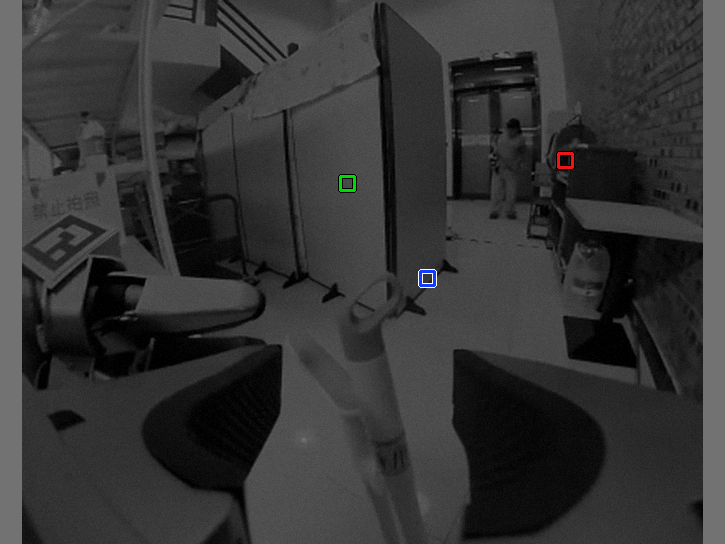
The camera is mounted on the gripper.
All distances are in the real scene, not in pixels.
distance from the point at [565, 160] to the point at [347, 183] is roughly 2.28 m
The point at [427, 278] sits 1.85 m from the camera.
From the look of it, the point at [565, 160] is 1.94 m from the camera.
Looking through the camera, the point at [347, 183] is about 1.41 m away.
